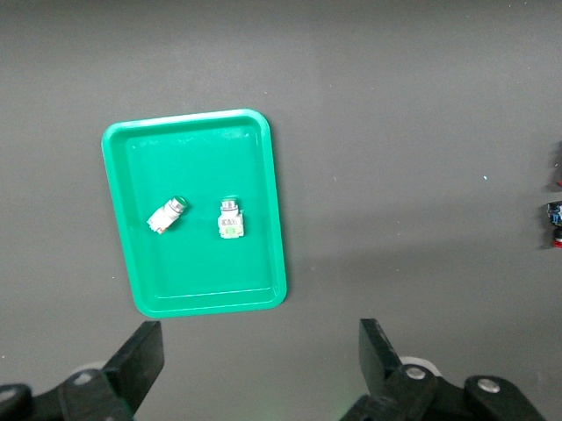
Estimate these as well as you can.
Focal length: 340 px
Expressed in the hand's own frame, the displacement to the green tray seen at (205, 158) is 4.6 in left, 4.7 in up and 15.9 in forward.
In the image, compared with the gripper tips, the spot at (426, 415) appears lower.
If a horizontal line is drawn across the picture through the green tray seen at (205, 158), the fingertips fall below it.
